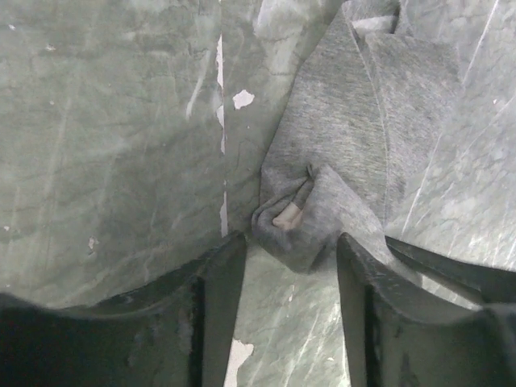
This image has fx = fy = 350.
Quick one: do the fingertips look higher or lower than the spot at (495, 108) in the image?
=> The fingertips are lower in the image.
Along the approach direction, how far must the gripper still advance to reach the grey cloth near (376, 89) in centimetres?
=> Still 5.6 cm.
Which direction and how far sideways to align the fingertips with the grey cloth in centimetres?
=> Roughly 3.9 cm right.
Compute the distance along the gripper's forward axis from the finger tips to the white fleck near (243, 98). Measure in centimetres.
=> Approximately 3.2 cm.
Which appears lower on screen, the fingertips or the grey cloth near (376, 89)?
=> In the image, the fingertips appear lower than the grey cloth near (376, 89).
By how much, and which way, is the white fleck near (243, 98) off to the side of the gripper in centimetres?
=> I'd say 1.7 cm left.
